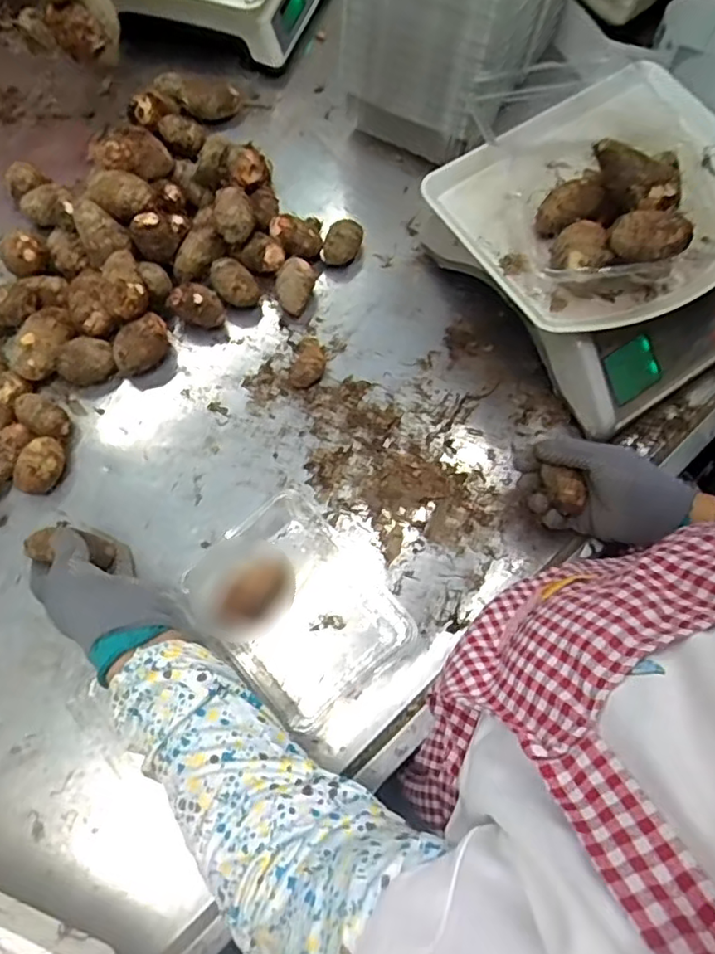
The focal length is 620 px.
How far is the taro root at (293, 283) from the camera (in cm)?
68.2
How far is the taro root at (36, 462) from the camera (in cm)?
59.8
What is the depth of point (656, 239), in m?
0.483
